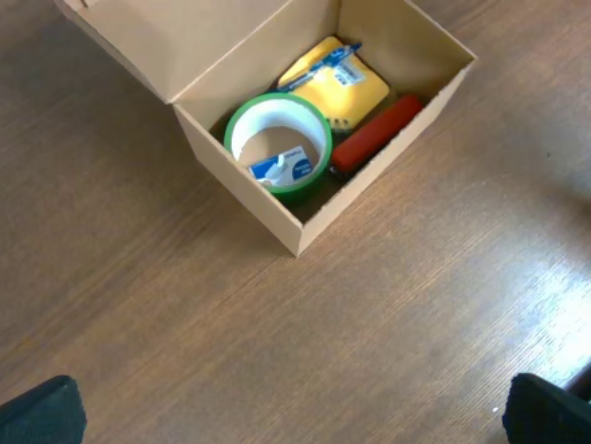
In this image, the green tape roll located at (279,109) sits on the gripper's left.
In this image, the box located at (208,51) sits on the gripper's left.
In this image, the blue pen located at (342,52) sits on the gripper's right.
In this image, the yellow block located at (345,89) sits on the gripper's right.
In the end effector frame, the vertical misalignment between the approach axis and the blue pen located at (342,52) is 5.2 cm up.
